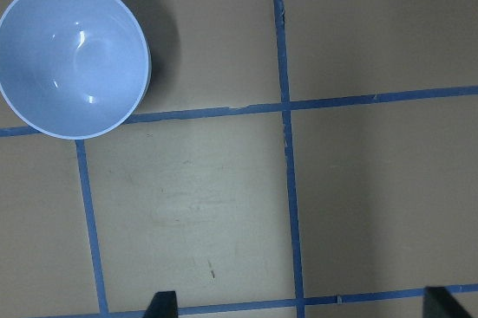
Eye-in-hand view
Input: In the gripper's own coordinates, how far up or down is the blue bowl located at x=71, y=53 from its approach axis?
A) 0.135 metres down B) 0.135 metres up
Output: B)
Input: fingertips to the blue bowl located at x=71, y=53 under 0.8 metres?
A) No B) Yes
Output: B)
